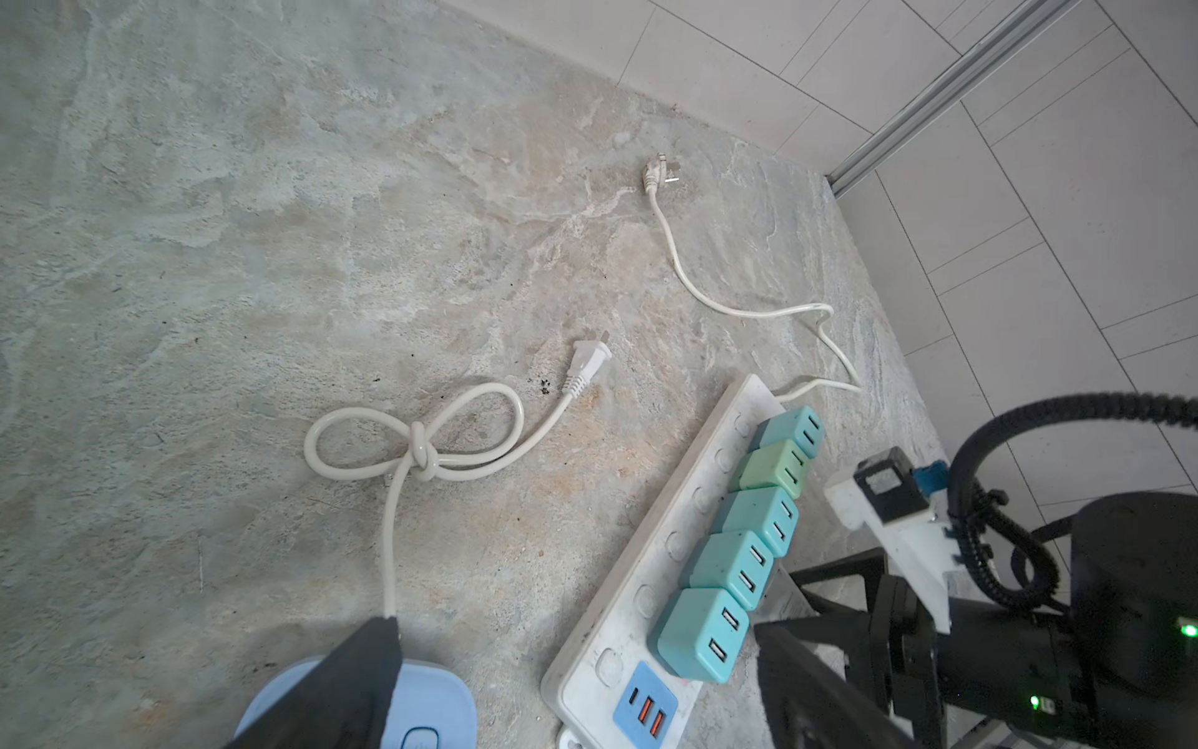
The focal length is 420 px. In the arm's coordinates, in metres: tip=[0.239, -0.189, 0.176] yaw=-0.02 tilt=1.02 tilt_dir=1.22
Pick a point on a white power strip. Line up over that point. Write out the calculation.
White power strip: at (588, 675)
Going straight down, the gripper lands at: (440, 622)
Error right in the image: about 0.078 m
Error up in the image: about -0.024 m
Image right, in the arm's axes = (cos(yaw), sin(yaw)) = (cos(-0.02), sin(-0.02)) = (1.000, -0.020)
Image up, in the arm's axes = (-sin(yaw), cos(yaw)) = (0.020, 1.000)
Move = error right * image right + error up * image up = 0.078 * (1.000, -0.020) + (-0.024) * (0.020, 1.000) = (0.078, -0.026) m
Target = tip + move = (0.239, -0.189) + (0.078, -0.026) = (0.317, -0.215) m
Distance to move = sqrt(0.078^2 + (-0.026)^2) = 0.082 m
Lined up before the move (within 0.02 m)? 0.082 >= 0.02, so no
